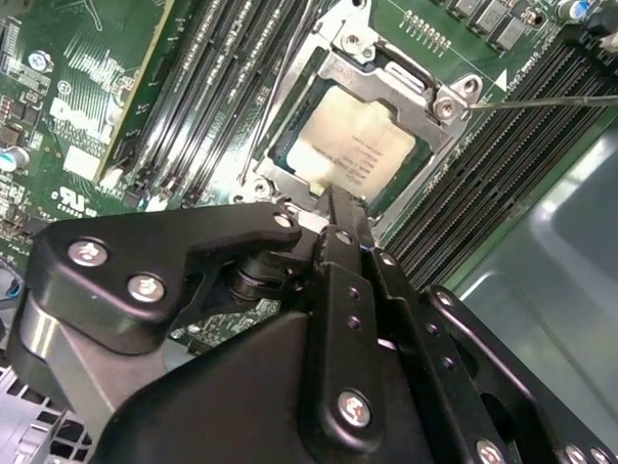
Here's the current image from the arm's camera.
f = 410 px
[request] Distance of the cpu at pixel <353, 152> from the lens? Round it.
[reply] That's 17 centimetres.
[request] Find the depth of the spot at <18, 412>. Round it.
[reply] Estimated at 22 centimetres.
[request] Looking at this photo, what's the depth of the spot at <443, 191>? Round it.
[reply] Depth: 19 centimetres.
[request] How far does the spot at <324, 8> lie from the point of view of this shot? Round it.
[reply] Depth: 15 centimetres.
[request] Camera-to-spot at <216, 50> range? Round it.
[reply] 16 centimetres, roughly.
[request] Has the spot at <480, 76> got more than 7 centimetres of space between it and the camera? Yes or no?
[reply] yes
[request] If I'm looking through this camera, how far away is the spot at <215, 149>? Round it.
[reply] Close to 17 centimetres.
